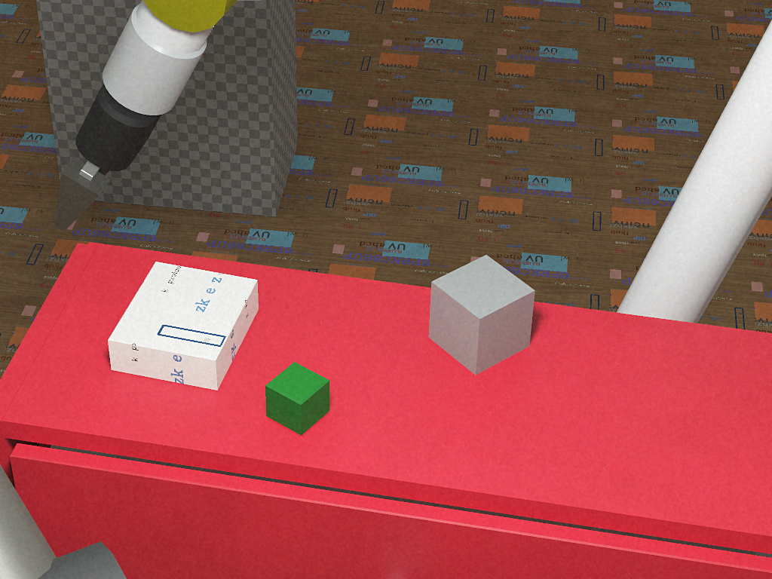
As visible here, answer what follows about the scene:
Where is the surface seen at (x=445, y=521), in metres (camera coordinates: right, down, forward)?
(0.035, 0.139, 0.946)

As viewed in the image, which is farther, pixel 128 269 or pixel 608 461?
pixel 128 269

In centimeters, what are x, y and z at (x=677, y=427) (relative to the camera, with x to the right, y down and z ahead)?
(18.3, 8.7, 98.8)

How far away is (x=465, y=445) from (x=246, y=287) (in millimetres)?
187

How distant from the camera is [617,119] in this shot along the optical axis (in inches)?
129.15

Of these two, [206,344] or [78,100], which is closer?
[206,344]

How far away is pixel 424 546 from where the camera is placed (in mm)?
962

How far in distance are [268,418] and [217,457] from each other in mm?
43

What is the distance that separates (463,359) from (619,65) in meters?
2.526

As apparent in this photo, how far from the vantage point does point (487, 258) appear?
104.2cm

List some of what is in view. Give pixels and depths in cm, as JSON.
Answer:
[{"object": "block", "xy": [297, 398], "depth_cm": 96.0}]

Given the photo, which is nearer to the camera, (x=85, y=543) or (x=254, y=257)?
(x=85, y=543)

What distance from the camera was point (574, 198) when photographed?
3056 mm

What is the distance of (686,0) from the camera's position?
3.689m

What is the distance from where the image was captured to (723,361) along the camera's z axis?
3.407 feet

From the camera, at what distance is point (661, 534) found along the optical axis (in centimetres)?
93.5

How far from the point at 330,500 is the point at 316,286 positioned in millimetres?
188

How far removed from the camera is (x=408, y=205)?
3027 millimetres
